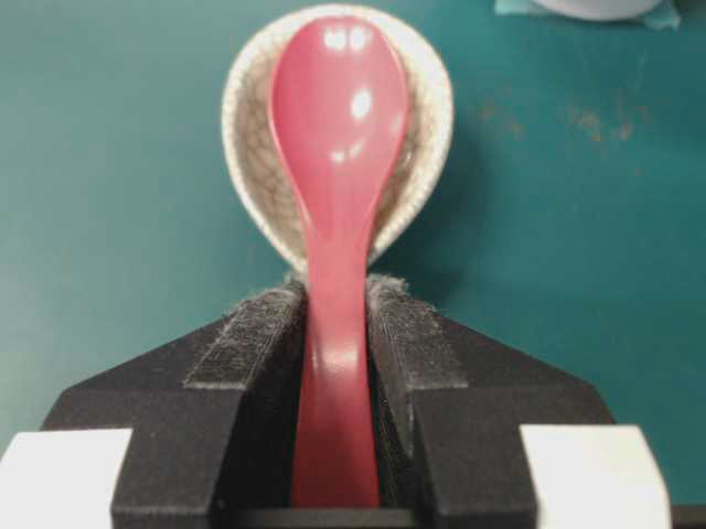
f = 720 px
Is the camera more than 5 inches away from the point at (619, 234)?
Yes.
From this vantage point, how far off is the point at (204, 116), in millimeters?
227 millimeters.
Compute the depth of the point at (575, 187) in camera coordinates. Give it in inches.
8.6 inches.
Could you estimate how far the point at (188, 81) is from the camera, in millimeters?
234 millimeters.
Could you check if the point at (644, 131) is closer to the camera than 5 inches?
No.
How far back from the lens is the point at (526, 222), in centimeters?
21.2 centimeters.
